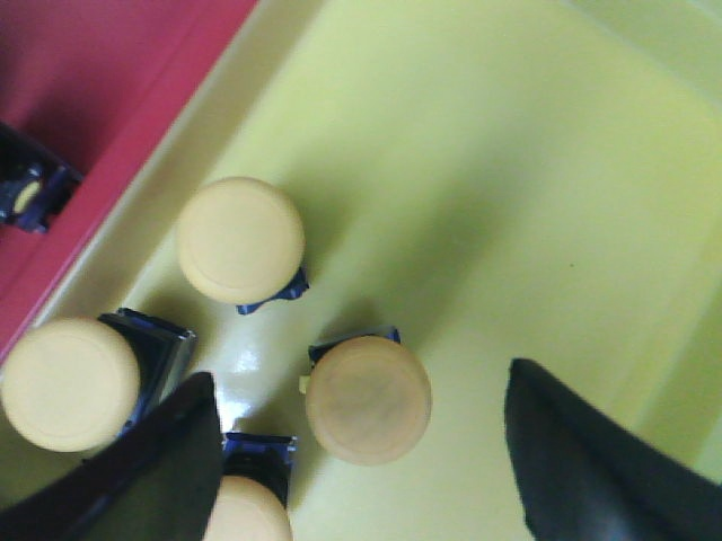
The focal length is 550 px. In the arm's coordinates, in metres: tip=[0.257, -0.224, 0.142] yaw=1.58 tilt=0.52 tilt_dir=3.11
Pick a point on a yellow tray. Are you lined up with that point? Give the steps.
Yellow tray: at (502, 174)
Going straight down, the gripper lands at: (368, 395)
Gap right in the image ≈ 0.065 m
Gap up in the image ≈ 0.089 m
Image right, in the arm's axes = (cos(yaw), sin(yaw)) = (cos(1.58), sin(1.58)) = (-0.009, 1.000)
Image up, in the arm's axes = (-sin(yaw), cos(yaw)) = (-1.000, -0.009)
Move = gap right * image right + gap up * image up = 0.065 * (-0.009, 1.000) + 0.089 * (-1.000, -0.009) = (-0.090, 0.064) m
Goal = tip + move = (0.257, -0.224) + (-0.090, 0.064) = (0.167, -0.160) m
Distance to move = sqrt((-0.090)^2 + 0.064^2) = 0.110 m
Lined up (within 0.02 m)? 0.110 >= 0.02, so no
